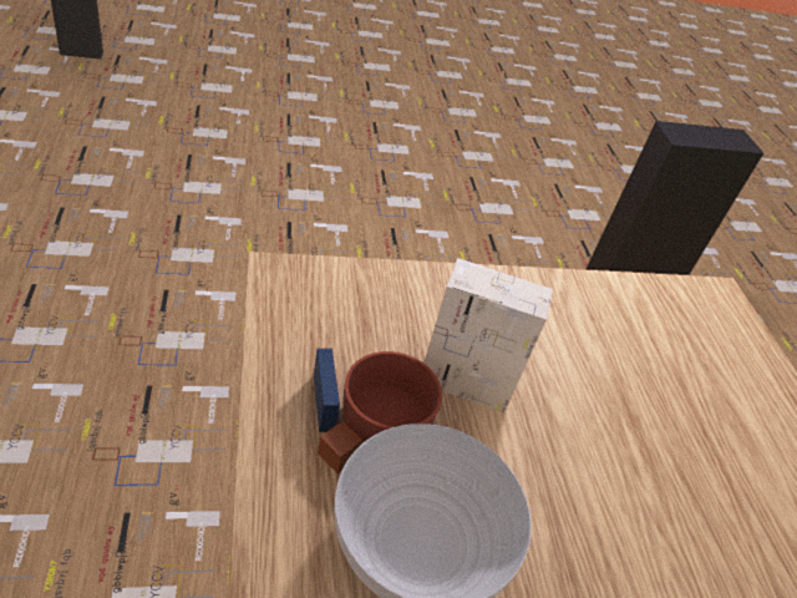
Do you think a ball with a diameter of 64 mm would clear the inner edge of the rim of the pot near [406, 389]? yes
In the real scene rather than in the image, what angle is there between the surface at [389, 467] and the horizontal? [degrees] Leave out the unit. 46
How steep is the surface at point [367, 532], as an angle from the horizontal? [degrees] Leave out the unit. 30
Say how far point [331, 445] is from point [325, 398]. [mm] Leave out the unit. 65
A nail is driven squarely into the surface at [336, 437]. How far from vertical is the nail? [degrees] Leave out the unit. 0
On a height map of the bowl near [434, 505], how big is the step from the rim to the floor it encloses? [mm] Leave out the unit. 88
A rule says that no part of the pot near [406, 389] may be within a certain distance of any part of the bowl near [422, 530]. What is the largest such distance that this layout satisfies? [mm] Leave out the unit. 6
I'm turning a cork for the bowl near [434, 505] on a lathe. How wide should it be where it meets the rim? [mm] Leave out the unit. 232
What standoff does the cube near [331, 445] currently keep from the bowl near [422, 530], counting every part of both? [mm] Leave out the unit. 31
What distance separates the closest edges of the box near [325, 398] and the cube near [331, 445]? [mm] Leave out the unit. 11
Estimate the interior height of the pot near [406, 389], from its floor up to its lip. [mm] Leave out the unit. 66
